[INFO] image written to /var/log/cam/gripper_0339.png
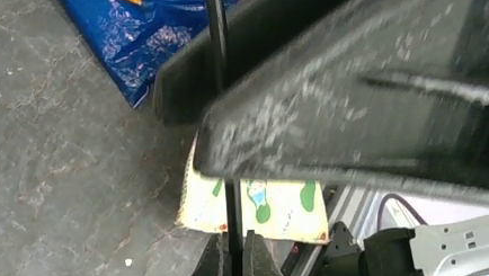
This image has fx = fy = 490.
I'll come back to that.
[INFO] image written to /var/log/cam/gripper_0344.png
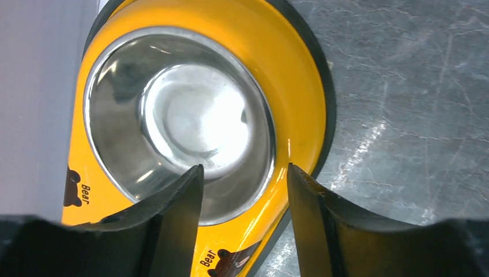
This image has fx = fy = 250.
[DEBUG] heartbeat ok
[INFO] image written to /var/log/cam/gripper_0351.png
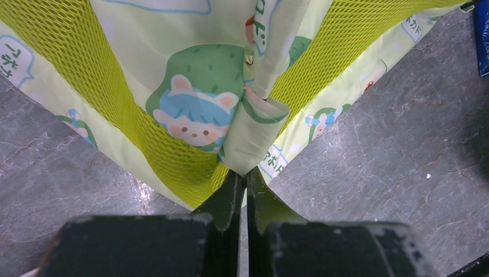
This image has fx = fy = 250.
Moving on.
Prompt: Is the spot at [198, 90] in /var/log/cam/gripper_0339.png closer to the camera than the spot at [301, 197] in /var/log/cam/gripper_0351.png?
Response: Yes

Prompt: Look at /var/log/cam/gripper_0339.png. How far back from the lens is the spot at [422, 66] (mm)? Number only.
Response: 104

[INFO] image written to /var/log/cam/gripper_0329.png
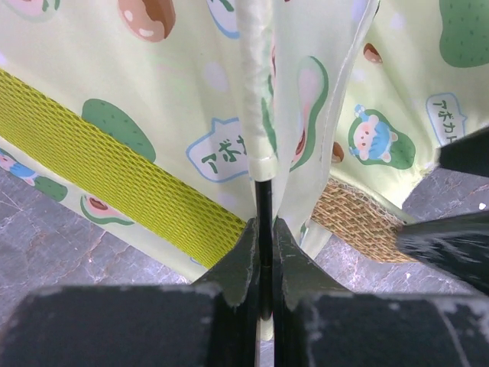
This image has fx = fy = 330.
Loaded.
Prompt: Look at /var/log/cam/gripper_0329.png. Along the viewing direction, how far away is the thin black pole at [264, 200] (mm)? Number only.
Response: 111

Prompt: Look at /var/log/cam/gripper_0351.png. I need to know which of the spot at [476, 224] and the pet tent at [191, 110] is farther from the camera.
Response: spot at [476, 224]

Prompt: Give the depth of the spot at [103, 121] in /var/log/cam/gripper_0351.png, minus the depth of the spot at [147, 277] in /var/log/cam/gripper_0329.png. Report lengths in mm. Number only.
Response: -110

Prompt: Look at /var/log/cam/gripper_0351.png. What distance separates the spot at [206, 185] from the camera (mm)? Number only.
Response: 154

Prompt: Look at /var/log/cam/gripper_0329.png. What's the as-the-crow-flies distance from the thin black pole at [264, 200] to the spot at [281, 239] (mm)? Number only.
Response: 15

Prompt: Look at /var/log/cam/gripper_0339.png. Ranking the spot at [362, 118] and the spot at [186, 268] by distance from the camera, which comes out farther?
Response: spot at [186, 268]

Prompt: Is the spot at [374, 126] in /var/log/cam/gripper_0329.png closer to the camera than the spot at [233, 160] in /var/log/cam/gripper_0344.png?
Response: No

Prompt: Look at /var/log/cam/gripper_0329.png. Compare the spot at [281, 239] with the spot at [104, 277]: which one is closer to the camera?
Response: spot at [281, 239]

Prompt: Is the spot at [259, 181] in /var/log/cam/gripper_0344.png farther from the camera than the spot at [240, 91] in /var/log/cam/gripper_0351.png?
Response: Yes

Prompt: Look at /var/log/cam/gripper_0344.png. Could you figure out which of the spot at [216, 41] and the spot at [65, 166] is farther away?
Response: spot at [65, 166]

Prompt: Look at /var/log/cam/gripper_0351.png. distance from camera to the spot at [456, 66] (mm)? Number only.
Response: 332

